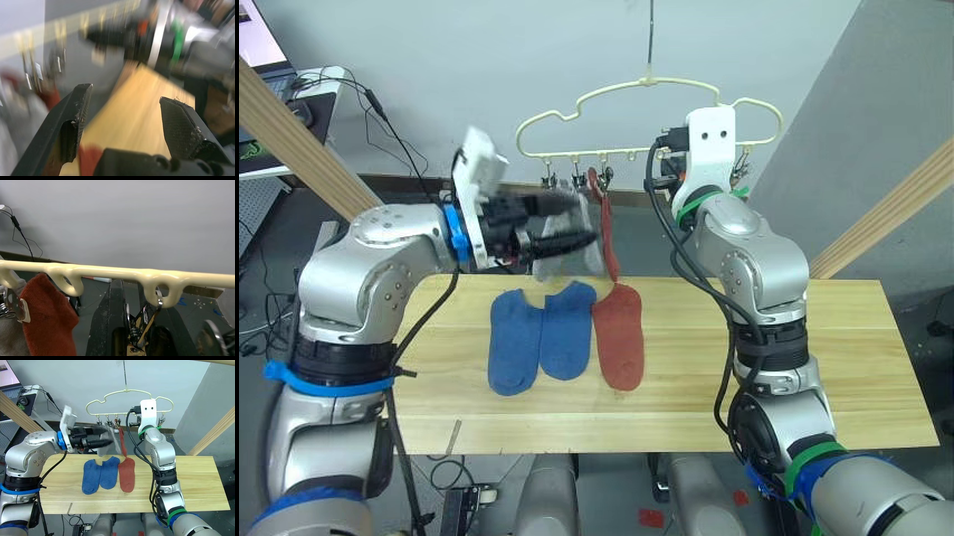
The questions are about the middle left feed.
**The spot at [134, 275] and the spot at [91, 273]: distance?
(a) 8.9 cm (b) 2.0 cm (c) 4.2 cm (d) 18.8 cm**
b

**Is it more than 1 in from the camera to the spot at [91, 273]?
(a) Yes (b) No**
a

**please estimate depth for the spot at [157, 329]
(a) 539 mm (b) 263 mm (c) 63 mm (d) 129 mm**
c

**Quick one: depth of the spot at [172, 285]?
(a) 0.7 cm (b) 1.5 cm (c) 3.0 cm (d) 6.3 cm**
d

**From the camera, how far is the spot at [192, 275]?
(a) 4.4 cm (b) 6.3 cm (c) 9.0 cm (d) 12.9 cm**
b

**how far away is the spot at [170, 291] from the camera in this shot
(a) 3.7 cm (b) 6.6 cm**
b

